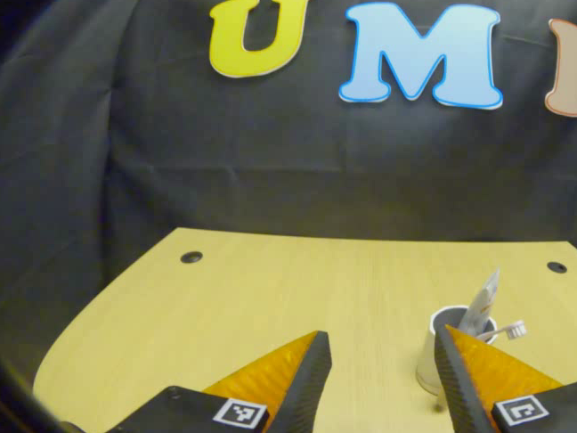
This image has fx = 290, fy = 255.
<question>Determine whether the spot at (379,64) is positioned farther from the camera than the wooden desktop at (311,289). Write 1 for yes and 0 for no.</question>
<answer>0</answer>
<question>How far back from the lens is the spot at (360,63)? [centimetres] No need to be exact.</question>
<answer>44 cm</answer>
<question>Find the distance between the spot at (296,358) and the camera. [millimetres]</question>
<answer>114 mm</answer>
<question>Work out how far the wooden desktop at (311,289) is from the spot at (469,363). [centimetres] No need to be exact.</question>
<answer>47 cm</answer>
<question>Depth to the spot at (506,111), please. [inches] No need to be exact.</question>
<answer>16 in</answer>
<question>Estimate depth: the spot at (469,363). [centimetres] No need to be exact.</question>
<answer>9 cm</answer>
